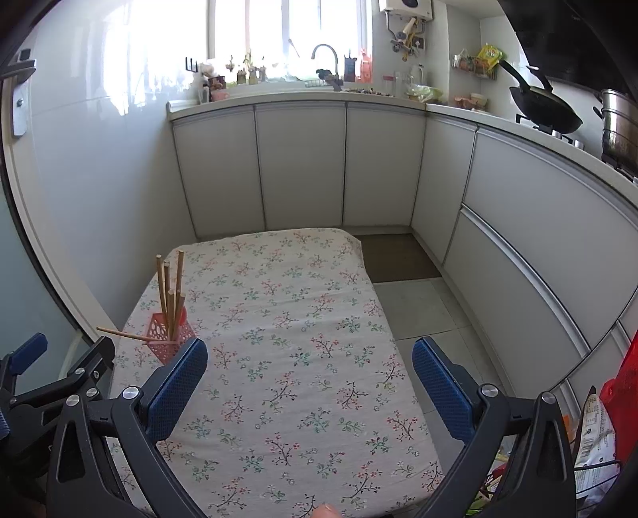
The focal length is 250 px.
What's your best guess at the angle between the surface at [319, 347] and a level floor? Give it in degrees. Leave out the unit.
0

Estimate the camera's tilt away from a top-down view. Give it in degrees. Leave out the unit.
53

